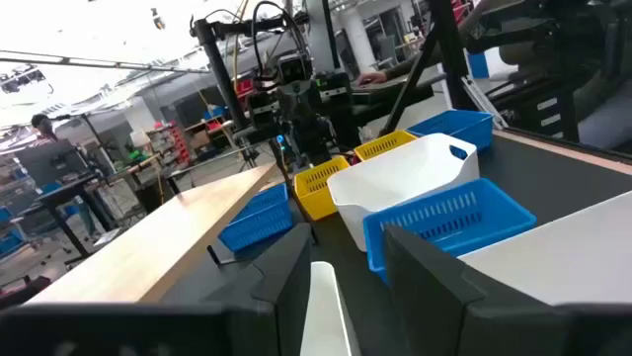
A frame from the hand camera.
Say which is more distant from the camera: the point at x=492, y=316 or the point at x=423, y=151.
the point at x=423, y=151
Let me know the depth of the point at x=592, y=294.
0.246 metres
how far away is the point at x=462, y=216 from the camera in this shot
0.381 metres
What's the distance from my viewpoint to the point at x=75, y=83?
3.769 metres
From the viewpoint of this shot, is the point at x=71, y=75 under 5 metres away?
yes
